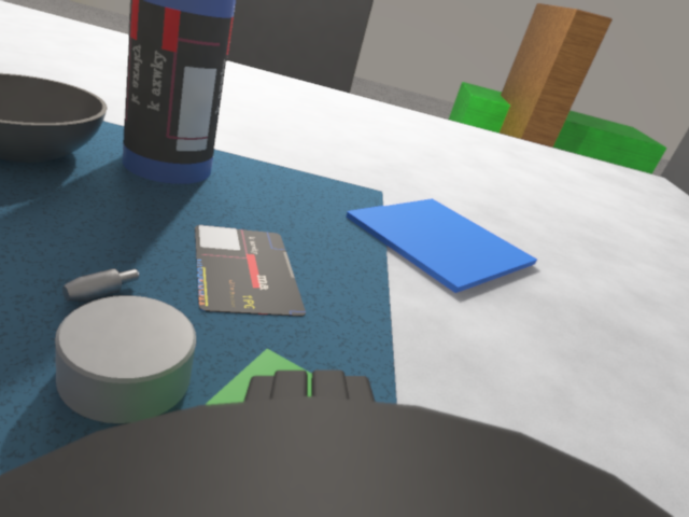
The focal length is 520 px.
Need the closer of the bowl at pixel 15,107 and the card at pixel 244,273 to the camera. I'd say the card.
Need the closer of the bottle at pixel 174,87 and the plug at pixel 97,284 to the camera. I'd say the plug.
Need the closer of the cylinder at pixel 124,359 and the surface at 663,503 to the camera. I'd say the cylinder at pixel 124,359.
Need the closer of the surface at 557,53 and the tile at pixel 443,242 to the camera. I'd say the tile at pixel 443,242.
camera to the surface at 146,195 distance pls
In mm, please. 336 mm, roughly.
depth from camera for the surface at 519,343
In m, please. Estimated at 0.302 m.
